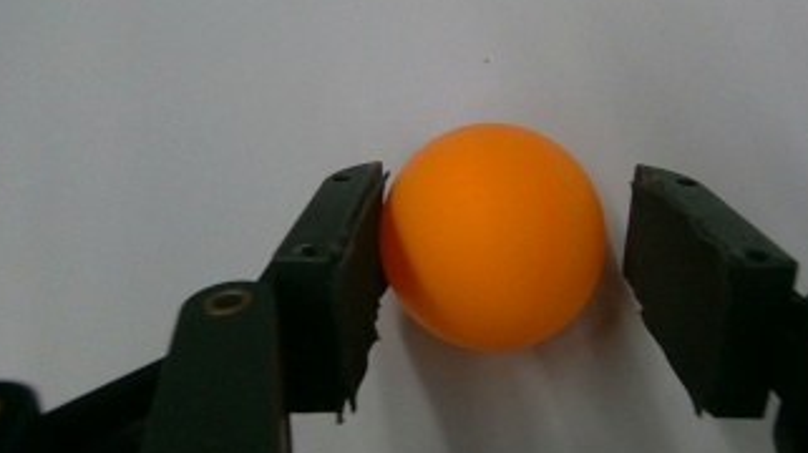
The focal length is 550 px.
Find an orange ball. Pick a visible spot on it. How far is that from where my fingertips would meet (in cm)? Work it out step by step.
Where the fingertips would meet: pixel (495, 195), depth ≈ 11.2 cm
Orange ball: pixel (492, 232), depth ≈ 8.1 cm
Ahead = object depth - fingertip depth = 8.1 - 11.2 = -3.1 cm
Right of the fingertips ≈ -0.3 cm
Down from the fingertips ≈ 0.4 cm
Straight-line distance = sqrt(ahead^2 + right^2 + down^2) = sqrt((-3.1)^2 + (-0.3)^2 + 0.4^2) = 3.1 cm
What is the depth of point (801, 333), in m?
0.061
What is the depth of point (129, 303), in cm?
12.3
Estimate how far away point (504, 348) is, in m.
0.083
